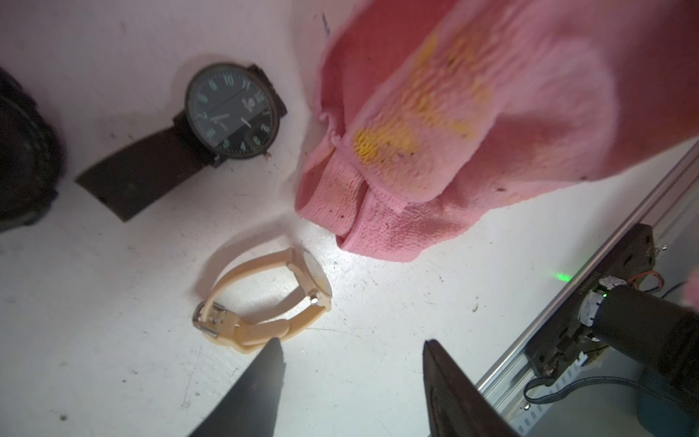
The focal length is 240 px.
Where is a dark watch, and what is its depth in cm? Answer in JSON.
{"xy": [226, 125], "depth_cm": 11.3}
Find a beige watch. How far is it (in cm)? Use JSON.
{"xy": [224, 326], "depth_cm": 13.3}
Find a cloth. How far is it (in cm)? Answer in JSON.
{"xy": [557, 103], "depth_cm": 7.2}
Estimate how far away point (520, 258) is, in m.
0.224
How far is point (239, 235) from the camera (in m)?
0.137
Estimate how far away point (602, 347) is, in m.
0.306
